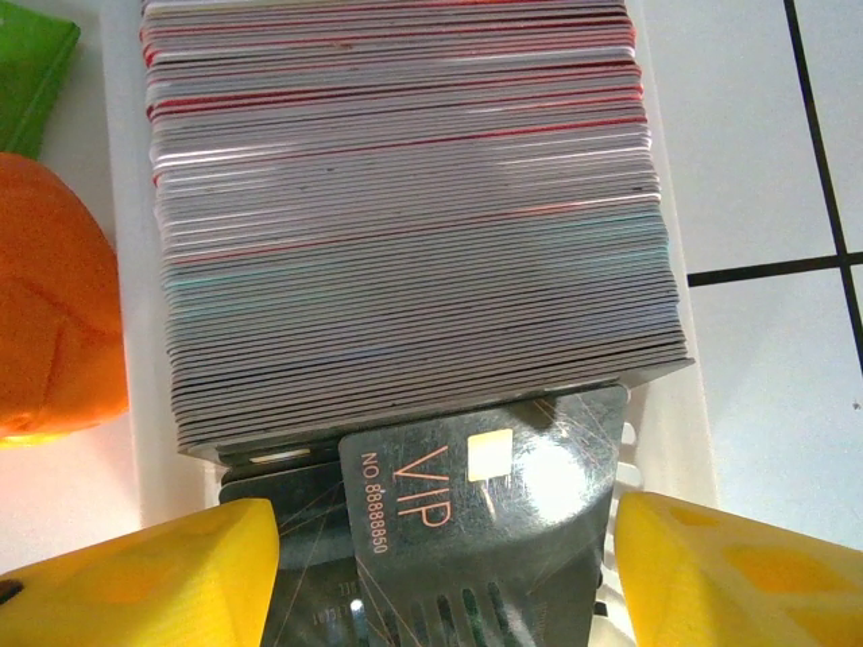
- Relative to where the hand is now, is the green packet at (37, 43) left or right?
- left
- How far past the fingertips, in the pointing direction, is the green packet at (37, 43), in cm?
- roughly 7.2 centimetres
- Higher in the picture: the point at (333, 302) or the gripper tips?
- the point at (333, 302)
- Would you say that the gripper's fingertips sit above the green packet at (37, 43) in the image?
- no
